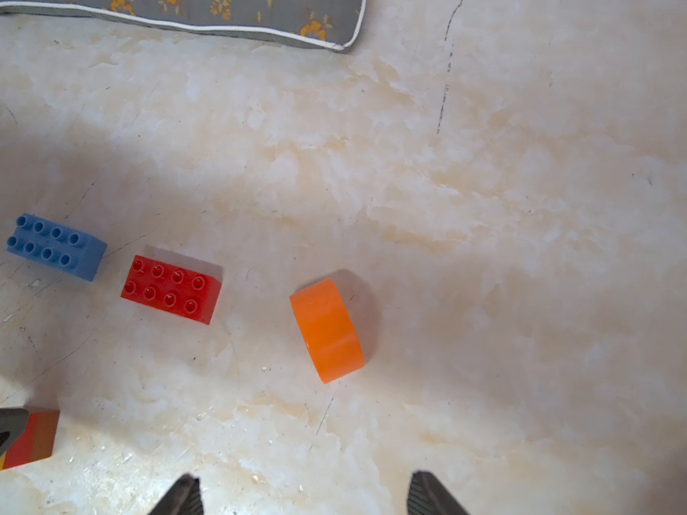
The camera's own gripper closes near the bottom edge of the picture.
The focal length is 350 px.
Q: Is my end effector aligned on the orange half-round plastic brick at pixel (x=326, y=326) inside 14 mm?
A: no
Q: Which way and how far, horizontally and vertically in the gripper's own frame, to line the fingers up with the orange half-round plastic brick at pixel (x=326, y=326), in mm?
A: right 15 mm / down 23 mm
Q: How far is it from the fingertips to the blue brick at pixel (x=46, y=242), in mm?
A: about 282 mm
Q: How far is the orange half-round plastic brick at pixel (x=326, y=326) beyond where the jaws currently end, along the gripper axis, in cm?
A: about 13.1 cm
